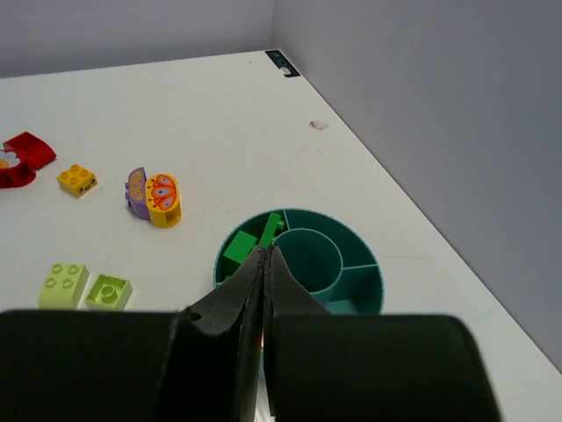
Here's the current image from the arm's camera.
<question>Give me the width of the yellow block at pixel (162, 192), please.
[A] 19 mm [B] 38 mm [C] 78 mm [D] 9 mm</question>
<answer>B</answer>
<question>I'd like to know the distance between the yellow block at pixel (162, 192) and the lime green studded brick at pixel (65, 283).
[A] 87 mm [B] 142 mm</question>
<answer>B</answer>
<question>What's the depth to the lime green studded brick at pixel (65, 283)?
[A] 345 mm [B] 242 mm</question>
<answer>A</answer>
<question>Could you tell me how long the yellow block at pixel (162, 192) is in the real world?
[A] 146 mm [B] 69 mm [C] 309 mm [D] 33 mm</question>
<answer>B</answer>
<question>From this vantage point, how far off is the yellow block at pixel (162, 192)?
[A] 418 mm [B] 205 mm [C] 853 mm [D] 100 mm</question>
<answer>A</answer>
